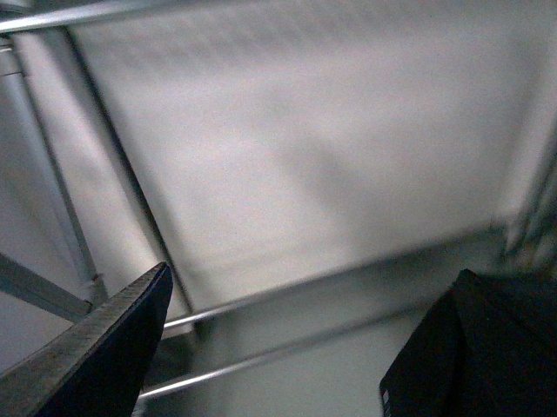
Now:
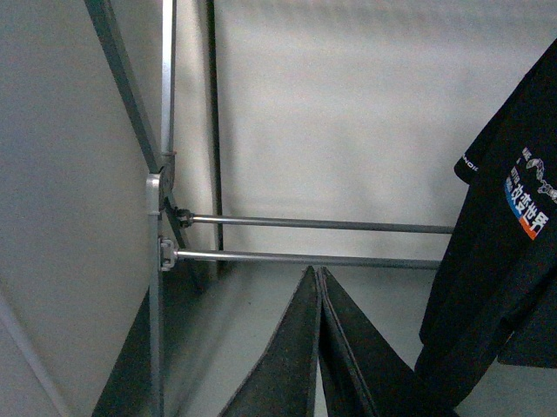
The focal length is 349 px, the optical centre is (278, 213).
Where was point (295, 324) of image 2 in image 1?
on the gripper
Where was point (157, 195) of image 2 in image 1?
hidden
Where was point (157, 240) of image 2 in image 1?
hidden
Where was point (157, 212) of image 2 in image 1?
hidden
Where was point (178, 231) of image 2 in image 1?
hidden
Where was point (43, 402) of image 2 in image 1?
out of view
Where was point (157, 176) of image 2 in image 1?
hidden
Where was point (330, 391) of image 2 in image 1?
on the gripper
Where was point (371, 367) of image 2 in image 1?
on the gripper
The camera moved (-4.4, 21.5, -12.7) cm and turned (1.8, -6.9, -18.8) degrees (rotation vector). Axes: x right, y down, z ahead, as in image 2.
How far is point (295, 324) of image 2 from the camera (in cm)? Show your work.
In image 1: it moves with the camera, so can't triangulate
Estimated depth: about 7.5 cm
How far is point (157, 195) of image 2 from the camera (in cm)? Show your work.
In image 1: hidden, so can't triangulate
Estimated depth: about 87.9 cm
